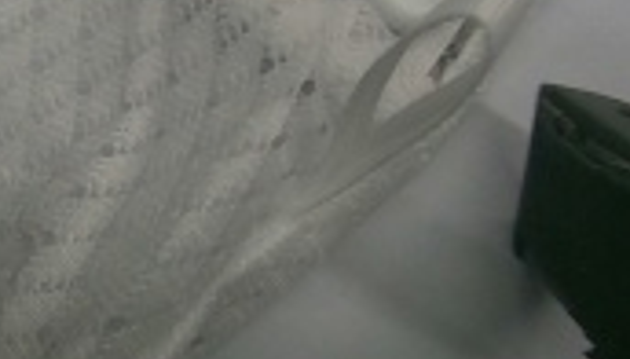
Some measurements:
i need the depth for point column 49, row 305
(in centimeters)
9.8 centimeters from the camera.

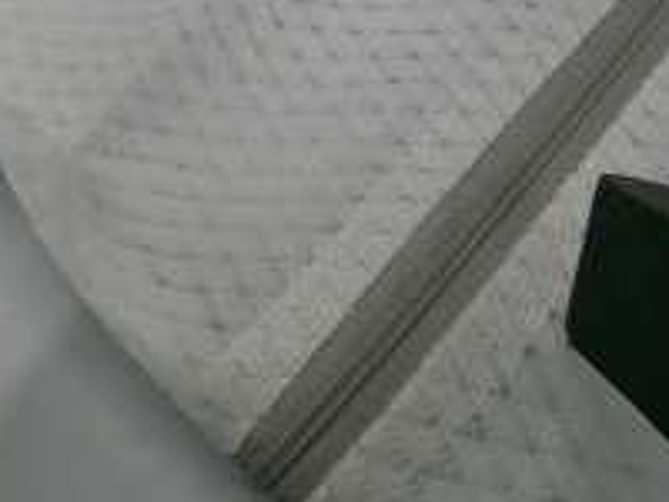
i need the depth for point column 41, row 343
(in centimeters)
12.0 centimeters from the camera.

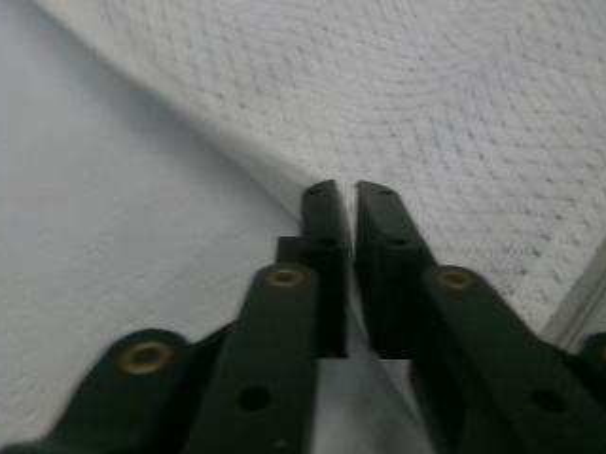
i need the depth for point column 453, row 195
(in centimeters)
12.5 centimeters from the camera.

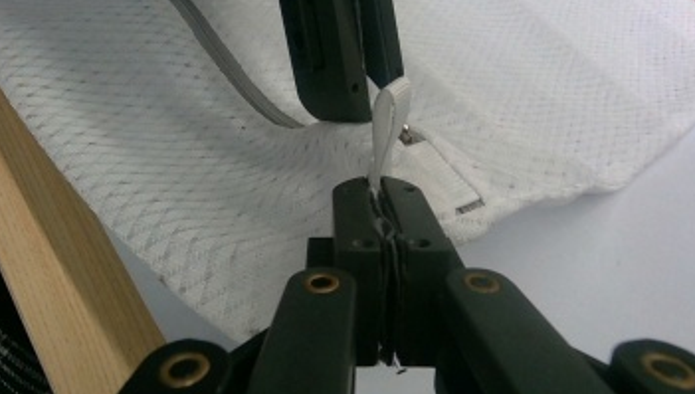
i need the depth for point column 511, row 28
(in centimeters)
27.9 centimeters from the camera.

